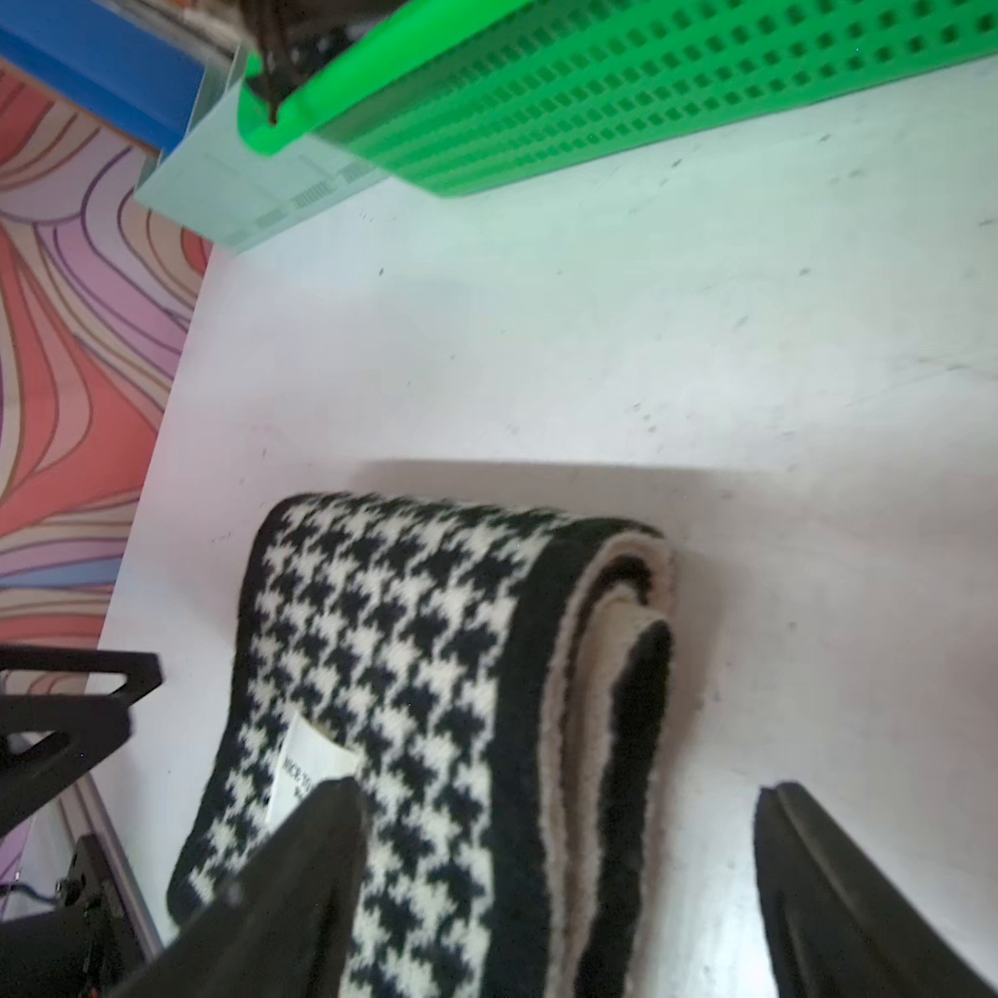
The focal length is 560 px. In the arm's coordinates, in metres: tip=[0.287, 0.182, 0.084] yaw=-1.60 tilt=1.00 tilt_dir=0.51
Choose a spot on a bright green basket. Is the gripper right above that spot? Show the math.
Bright green basket: pixel (493, 88)
Where the gripper would land: (747, 779)
Offset right in the image ≈ -0.042 m
Offset up in the image ≈ 0.203 m
Image right, in the arm's axes = (cos(yaw), sin(yaw)) = (cos(-1.60), sin(-1.60)) = (-0.029, -1.000)
Image up, in the arm's axes = (-sin(yaw), cos(yaw)) = (1.000, -0.029)
Move = offset right × image right + offset up × image up = -0.042 × (-0.029, -1.000) + 0.203 × (1.000, -0.029) = (0.204, 0.036) m
Target = tip + move = (0.287, 0.182) + (0.204, 0.036) = (0.491, 0.218) m
Distance to move = √(0.204² + 0.036²) = 0.207 m
Lined up (within 0.02 m)? 0.207 ≥ 0.02, so no
